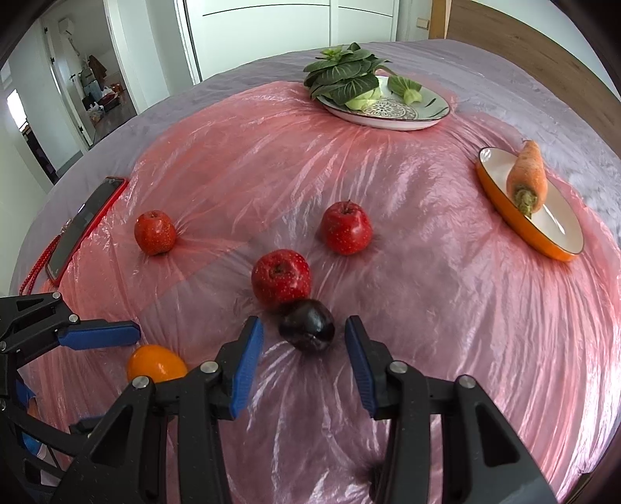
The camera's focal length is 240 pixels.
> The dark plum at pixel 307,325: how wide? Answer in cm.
2.8
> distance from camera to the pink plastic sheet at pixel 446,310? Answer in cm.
11.6
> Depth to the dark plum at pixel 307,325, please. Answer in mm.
112
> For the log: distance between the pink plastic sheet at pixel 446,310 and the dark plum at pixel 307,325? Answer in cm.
7.9
